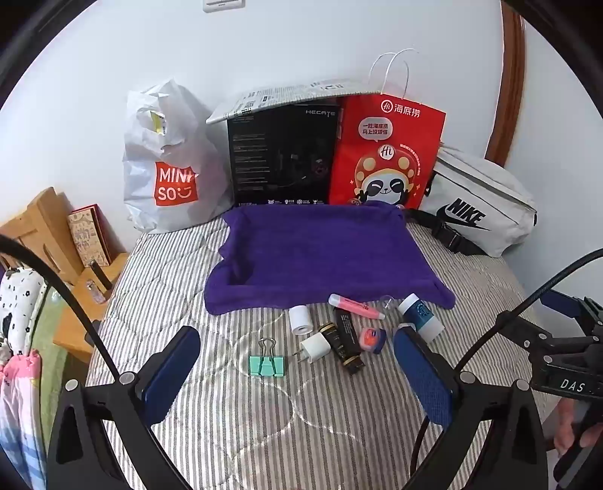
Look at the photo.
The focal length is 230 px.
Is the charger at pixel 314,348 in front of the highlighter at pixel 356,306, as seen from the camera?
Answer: yes
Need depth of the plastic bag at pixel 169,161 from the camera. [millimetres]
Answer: 308 mm
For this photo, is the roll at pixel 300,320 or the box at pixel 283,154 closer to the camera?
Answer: the roll
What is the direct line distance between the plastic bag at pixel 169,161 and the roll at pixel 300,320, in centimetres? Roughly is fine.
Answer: 32 cm
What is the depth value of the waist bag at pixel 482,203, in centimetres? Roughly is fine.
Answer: 39 cm
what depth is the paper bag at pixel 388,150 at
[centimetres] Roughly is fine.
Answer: 41 cm
